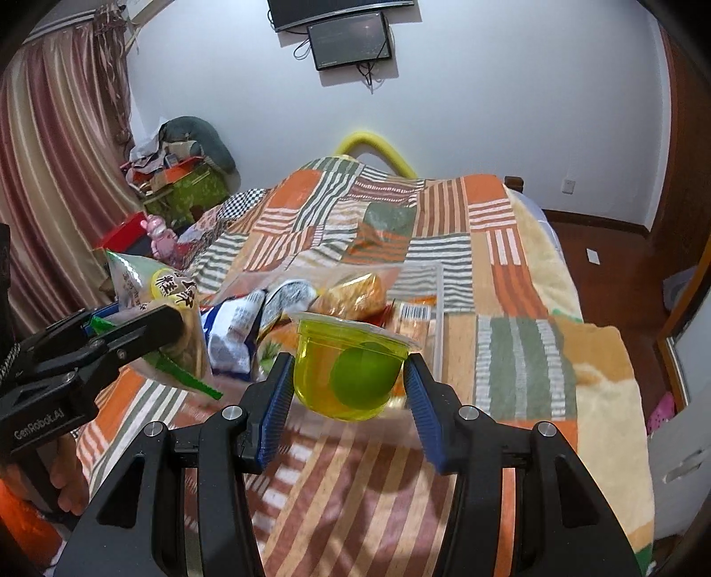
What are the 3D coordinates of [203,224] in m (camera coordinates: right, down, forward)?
(-0.665, -0.329, 1.119)

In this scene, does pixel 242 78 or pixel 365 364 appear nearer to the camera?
pixel 365 364

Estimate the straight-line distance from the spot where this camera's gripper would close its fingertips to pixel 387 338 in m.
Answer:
0.03

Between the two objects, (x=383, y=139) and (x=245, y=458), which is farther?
(x=383, y=139)

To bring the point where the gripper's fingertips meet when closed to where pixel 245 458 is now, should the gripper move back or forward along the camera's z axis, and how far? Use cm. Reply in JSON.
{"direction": "back", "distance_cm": 6.7}

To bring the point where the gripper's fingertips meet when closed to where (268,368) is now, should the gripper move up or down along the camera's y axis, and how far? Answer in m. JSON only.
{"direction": "down", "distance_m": 0.021}

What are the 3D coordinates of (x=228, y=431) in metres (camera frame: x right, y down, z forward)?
(-0.034, 0.039, 0.067)

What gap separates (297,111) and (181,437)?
166.4 centimetres

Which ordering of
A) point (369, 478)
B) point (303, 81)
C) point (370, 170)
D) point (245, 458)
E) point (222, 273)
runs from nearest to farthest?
point (245, 458)
point (369, 478)
point (222, 273)
point (370, 170)
point (303, 81)

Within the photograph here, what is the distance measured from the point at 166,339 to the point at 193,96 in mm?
1993

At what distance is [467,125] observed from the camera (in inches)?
45.67

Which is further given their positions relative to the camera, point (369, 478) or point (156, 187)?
point (156, 187)

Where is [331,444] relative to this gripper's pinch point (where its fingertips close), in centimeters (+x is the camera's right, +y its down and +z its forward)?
(-1.5, 9.1, 8.2)

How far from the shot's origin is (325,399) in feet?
0.38

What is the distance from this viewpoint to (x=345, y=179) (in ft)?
2.47

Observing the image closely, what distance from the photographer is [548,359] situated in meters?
0.20

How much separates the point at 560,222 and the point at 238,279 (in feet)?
6.03

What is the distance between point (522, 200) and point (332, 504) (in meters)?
0.70

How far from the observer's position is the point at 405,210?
59.4 centimetres

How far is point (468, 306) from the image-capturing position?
0.985ft

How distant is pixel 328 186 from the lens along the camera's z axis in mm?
734

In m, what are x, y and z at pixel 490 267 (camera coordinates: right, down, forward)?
(0.233, -0.045, 0.404)

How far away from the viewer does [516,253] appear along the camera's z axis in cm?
41.3

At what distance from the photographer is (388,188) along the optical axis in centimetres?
73.6

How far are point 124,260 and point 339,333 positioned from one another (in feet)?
0.44

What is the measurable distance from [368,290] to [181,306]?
136mm

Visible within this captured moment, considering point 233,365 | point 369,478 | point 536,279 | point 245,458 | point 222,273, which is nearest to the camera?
point 245,458
